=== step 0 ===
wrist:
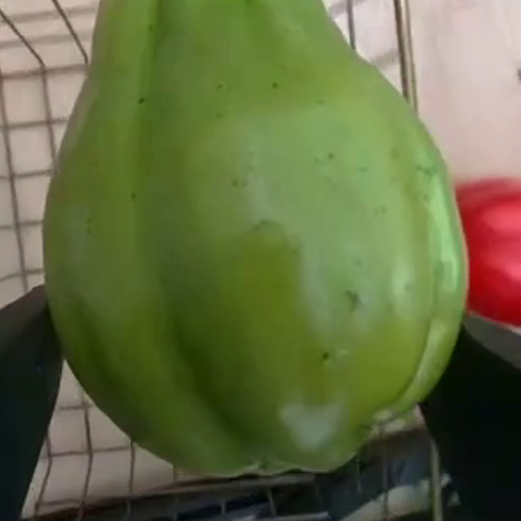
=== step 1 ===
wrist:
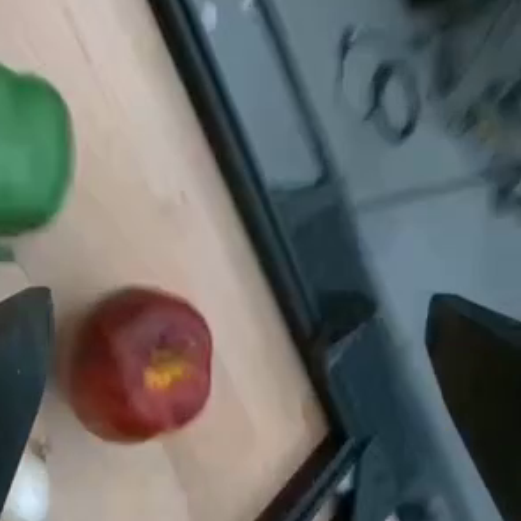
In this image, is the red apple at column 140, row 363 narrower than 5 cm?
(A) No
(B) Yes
A

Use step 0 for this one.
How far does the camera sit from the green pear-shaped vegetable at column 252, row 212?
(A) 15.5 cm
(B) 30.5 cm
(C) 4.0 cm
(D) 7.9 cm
D

